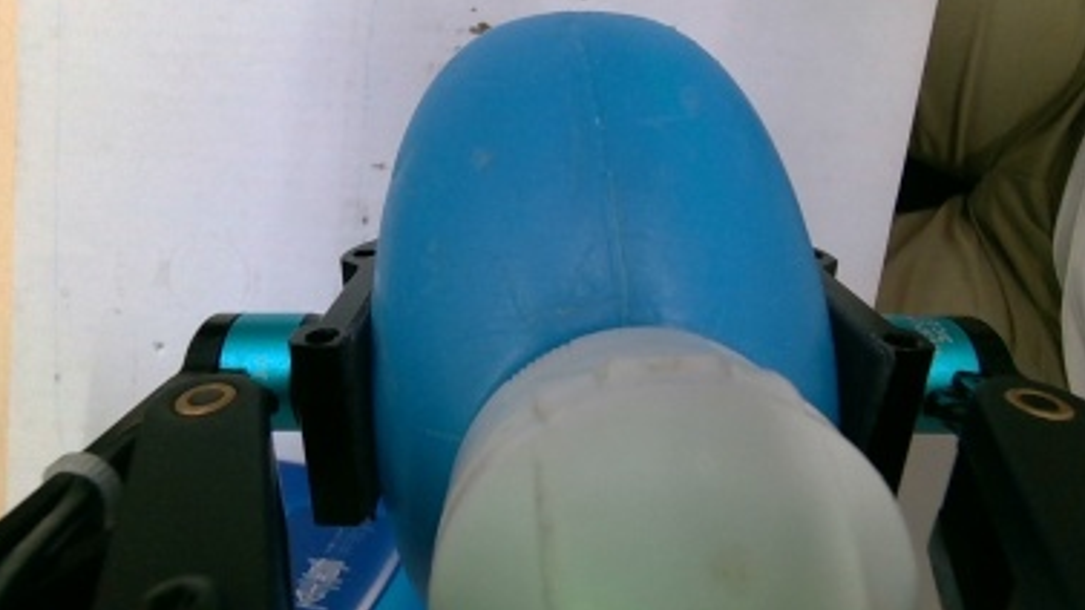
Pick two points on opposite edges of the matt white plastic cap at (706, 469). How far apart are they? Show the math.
Physical size ≈ 3.9 cm
Edges: (456, 468), (874, 471)
Size in the image = √((874 − 456)² + (471 − 468)²) = 418 px
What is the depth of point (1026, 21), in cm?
43.6
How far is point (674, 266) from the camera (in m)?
0.078
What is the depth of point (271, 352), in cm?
8.5
